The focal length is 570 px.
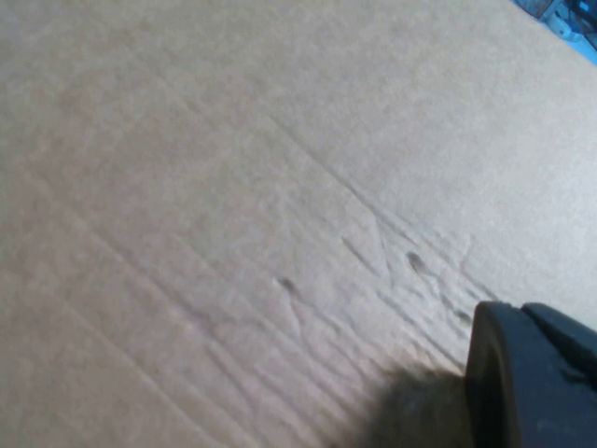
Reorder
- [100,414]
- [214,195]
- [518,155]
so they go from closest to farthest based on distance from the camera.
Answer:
[100,414]
[214,195]
[518,155]

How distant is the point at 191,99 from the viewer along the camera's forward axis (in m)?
0.132

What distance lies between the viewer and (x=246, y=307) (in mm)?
107

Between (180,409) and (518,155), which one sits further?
(518,155)

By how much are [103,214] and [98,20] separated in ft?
0.180

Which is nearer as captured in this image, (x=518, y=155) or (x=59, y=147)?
(x=59, y=147)

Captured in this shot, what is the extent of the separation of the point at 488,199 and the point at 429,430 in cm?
7.0

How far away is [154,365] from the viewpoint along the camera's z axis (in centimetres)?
9.5

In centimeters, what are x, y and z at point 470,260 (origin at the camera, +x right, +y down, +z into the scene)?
(4.2, 0.8, 13.9)

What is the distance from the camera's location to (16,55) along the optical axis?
4.72 inches

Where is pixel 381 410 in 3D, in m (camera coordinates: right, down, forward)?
(0.015, 0.034, 0.108)

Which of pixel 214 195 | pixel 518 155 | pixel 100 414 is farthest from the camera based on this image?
pixel 518 155

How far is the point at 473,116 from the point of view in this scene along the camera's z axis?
17.5 centimetres

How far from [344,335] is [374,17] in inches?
4.47

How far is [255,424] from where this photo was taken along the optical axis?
0.097 meters

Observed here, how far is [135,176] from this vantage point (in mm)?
114

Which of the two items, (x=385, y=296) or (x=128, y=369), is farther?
(x=385, y=296)

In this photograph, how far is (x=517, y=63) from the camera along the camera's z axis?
20.3cm

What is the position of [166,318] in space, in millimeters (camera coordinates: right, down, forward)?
(-24, 16, 100)

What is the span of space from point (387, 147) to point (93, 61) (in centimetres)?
7.4

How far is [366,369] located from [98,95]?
8.0 centimetres

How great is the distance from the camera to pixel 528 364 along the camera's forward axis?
0.301 feet

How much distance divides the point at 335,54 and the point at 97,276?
0.098 meters
